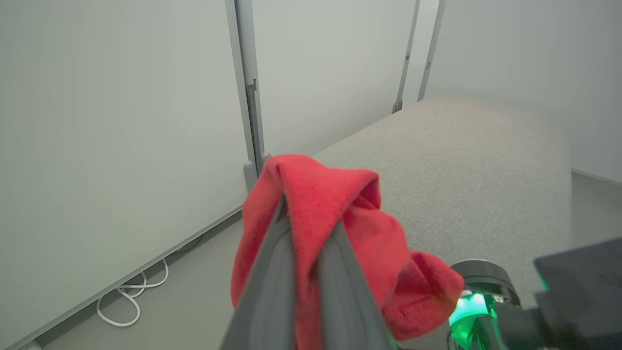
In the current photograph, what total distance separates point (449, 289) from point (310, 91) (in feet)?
2.864

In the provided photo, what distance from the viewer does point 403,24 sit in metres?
1.185

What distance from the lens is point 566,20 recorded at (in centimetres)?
85.2

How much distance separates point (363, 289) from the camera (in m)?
0.059

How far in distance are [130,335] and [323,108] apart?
953 mm

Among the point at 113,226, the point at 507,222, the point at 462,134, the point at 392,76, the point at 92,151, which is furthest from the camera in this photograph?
the point at 392,76

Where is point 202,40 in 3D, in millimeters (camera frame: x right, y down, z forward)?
(-266, -314, 574)

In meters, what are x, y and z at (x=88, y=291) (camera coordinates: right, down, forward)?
(-0.560, 0.310, 0.566)

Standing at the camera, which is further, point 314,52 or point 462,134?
point 314,52

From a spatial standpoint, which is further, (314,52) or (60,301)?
(314,52)

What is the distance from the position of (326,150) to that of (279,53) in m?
0.352

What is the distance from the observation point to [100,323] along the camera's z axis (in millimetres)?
590

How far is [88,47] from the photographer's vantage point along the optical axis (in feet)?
1.386

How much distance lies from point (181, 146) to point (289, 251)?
65.7 centimetres

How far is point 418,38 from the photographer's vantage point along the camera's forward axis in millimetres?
1289

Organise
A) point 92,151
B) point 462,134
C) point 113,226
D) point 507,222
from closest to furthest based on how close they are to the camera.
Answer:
point 507,222 → point 92,151 → point 113,226 → point 462,134

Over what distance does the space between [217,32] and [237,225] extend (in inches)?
25.08

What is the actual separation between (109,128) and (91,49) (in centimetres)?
15.6

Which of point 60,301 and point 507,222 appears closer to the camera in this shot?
point 507,222

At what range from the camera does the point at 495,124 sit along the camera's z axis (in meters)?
0.743

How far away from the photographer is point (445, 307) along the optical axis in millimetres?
122

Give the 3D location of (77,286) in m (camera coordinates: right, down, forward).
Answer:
(-0.566, 0.288, 0.544)

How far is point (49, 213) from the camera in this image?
0.459 m
